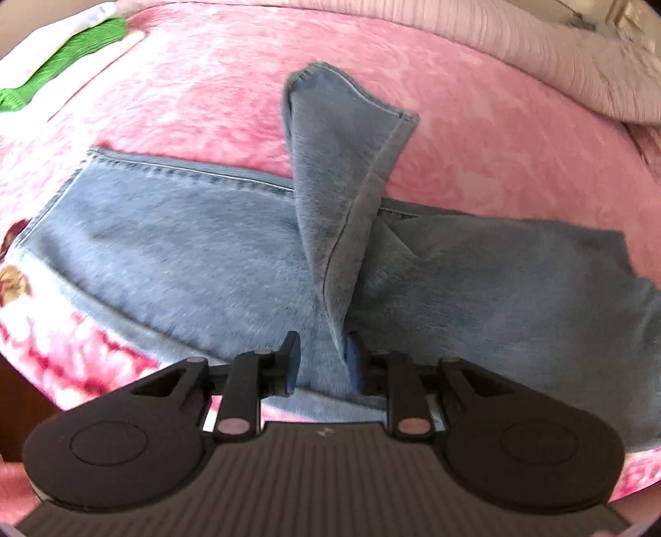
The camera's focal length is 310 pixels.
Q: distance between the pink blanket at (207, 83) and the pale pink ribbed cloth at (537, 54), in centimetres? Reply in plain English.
Between the pink blanket at (207, 83) and the pale pink ribbed cloth at (537, 54), the distance is 67.0 centimetres.
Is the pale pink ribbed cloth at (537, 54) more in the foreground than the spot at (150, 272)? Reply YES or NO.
NO
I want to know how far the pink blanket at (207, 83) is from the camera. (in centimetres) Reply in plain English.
By my estimate, the pink blanket at (207, 83) is 34.1 centimetres from the camera.
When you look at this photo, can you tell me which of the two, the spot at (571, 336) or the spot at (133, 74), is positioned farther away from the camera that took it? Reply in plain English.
Seen from the camera, of the spot at (571, 336) and the spot at (133, 74) the further one is the spot at (133, 74).
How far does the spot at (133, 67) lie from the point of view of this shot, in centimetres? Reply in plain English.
The spot at (133, 67) has a depth from the camera of 36.5 centimetres.
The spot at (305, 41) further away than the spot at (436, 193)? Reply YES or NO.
YES
